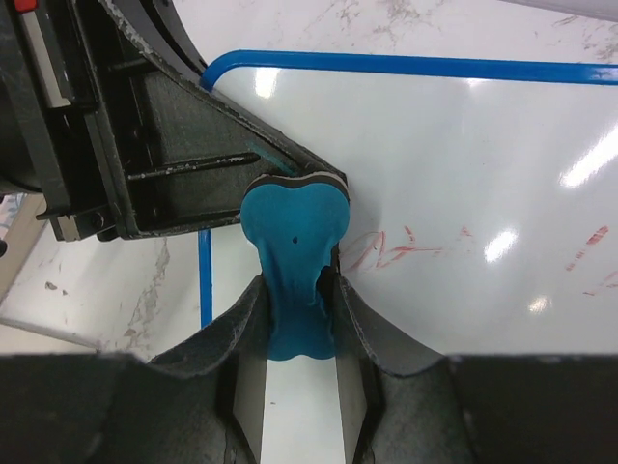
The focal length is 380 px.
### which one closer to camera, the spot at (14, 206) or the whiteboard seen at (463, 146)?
It looks like the whiteboard seen at (463, 146) is nearer.

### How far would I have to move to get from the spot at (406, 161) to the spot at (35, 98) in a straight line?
~12.6 cm

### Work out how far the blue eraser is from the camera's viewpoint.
It's about 12.8 cm away.

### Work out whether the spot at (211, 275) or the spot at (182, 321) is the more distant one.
The spot at (182, 321), it's more distant.

